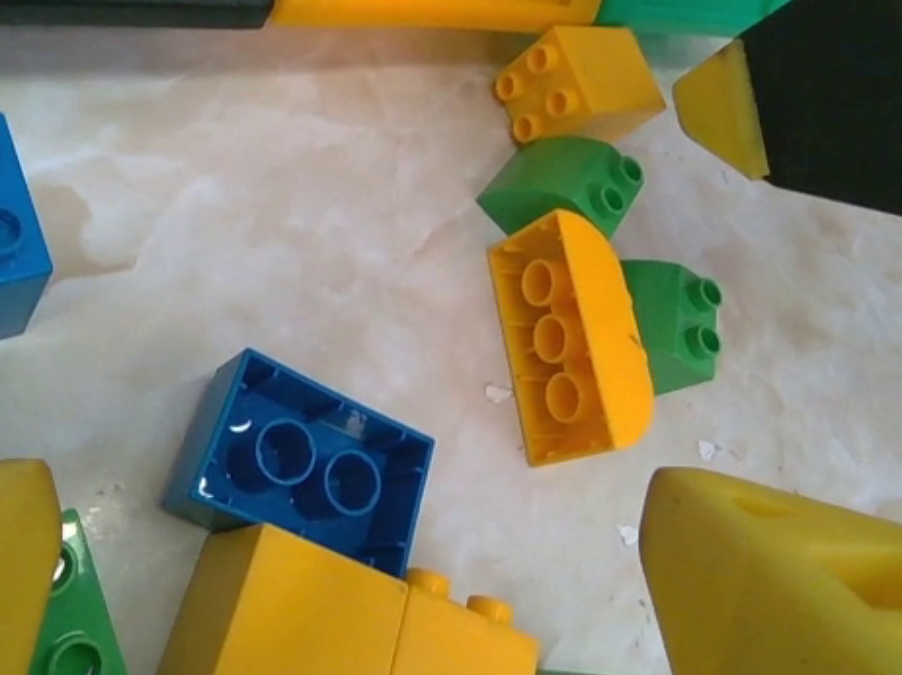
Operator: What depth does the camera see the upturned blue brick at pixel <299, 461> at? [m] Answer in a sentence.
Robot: The camera is 0.157 metres from the upturned blue brick at pixel <299, 461>.
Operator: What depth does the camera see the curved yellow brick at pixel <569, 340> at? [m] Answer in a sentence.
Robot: The camera is 0.203 metres from the curved yellow brick at pixel <569, 340>.
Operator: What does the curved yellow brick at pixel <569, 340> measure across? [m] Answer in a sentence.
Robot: It's about 0.036 metres across.
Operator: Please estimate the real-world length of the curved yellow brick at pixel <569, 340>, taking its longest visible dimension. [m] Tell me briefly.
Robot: About 0.063 metres.
